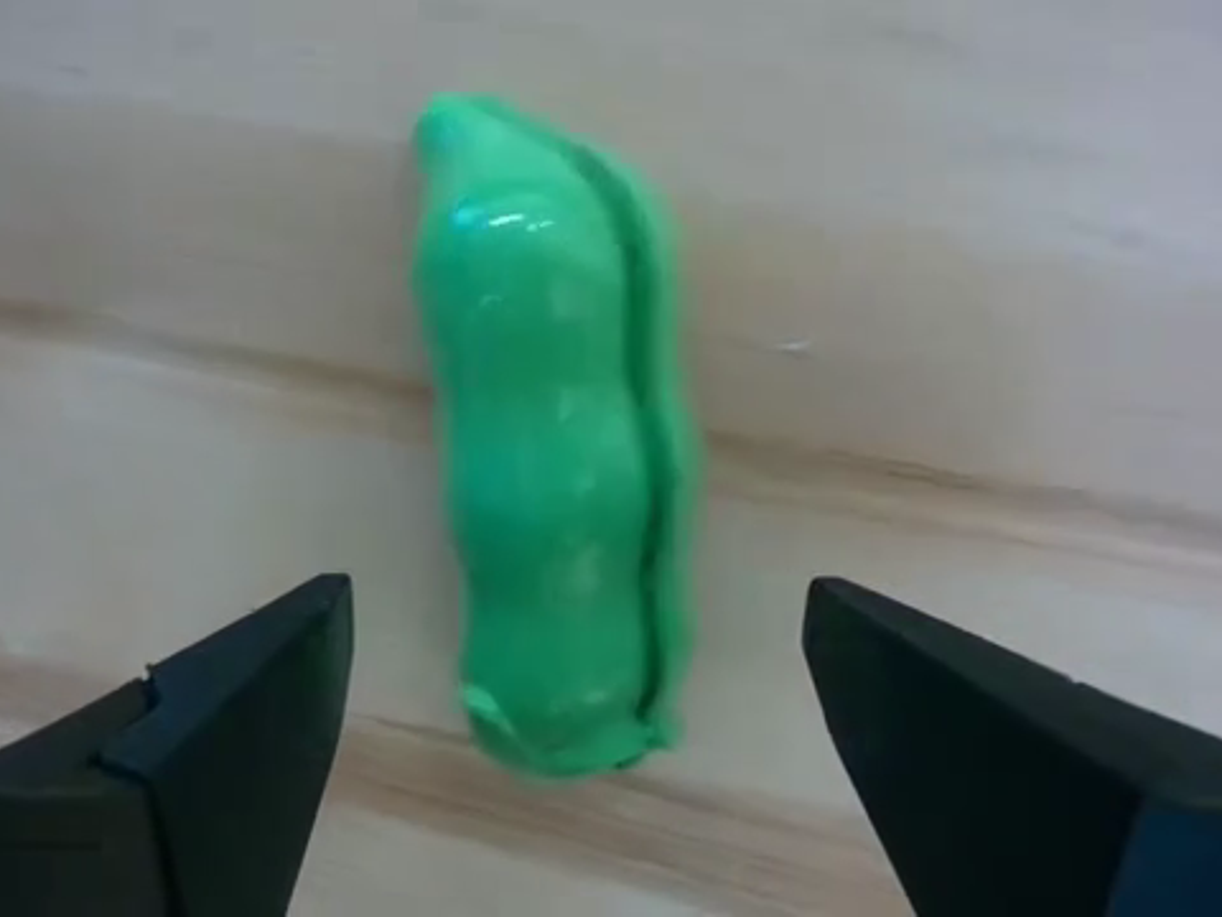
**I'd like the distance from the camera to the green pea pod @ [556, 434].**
10.3 cm

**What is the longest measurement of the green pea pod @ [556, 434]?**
9.3 cm

